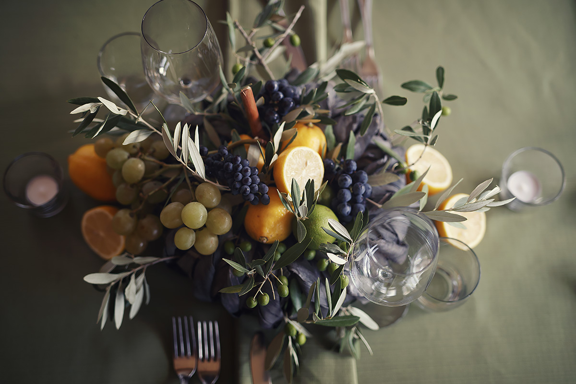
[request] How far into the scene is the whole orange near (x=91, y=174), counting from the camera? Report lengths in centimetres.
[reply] Somewhere near 45.2cm.
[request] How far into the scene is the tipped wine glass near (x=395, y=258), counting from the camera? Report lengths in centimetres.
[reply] Somewhere near 39.2cm.
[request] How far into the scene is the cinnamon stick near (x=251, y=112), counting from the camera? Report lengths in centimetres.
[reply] Somewhere near 37.7cm.
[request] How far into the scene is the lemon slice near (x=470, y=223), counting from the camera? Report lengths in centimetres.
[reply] Somewhere near 48.2cm.
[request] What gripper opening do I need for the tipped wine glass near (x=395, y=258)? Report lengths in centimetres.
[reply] Best guess: 9.3cm.
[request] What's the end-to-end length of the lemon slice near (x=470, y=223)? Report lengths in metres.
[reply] About 0.065m, I think.
